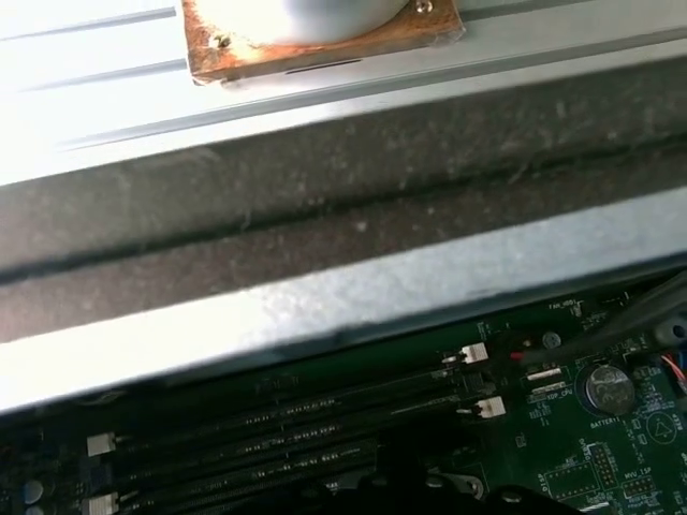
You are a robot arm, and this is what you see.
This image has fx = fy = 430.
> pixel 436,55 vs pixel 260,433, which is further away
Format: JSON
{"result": "pixel 436,55"}
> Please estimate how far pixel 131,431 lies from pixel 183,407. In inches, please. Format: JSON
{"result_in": 0.8}
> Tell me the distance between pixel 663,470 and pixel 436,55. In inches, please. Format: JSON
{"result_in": 8.8}
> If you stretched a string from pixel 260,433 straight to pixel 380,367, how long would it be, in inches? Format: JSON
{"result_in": 2.1}
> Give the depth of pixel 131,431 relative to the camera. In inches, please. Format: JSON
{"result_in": 6.5}
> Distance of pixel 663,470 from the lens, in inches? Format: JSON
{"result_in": 6.7}
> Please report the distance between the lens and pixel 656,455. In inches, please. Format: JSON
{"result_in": 6.7}
